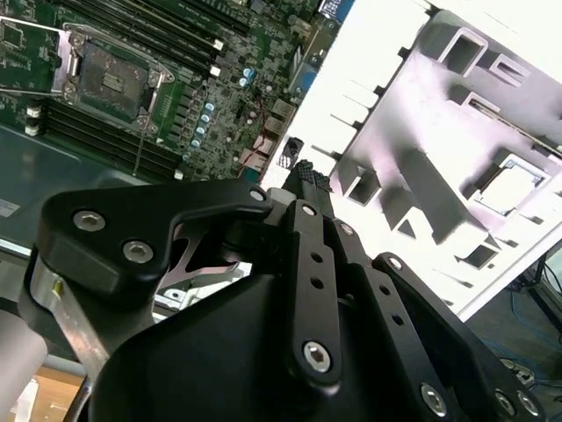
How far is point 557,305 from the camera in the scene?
41.70 inches

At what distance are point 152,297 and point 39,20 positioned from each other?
0.347 m

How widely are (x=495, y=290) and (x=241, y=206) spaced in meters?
0.497

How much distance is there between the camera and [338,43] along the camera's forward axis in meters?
0.169

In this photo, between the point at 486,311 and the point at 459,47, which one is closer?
the point at 459,47

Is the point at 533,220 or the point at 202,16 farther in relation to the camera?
the point at 533,220

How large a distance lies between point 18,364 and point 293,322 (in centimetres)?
45.4

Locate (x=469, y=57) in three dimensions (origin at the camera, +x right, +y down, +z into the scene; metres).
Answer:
(0.158, -0.127, 0.288)

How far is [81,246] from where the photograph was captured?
0.068 metres

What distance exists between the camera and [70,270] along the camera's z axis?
71 millimetres

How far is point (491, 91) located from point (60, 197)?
0.377 meters

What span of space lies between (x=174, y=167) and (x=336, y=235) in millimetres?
289

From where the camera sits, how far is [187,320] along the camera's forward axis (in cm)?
6.6

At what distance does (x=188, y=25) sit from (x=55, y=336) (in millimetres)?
291

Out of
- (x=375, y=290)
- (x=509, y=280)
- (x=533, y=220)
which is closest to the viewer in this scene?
(x=375, y=290)

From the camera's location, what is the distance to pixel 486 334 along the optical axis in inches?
67.78

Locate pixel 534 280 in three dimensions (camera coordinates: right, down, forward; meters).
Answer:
(0.818, 0.230, 1.106)

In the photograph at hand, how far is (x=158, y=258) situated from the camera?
0.244 feet

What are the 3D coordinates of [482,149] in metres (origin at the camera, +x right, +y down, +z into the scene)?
(0.214, -0.064, 0.364)

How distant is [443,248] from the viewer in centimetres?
26.3

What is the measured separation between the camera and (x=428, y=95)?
1.110ft

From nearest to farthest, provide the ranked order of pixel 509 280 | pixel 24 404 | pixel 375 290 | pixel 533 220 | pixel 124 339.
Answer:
pixel 124 339 < pixel 375 290 < pixel 533 220 < pixel 509 280 < pixel 24 404

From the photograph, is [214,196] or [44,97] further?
[44,97]
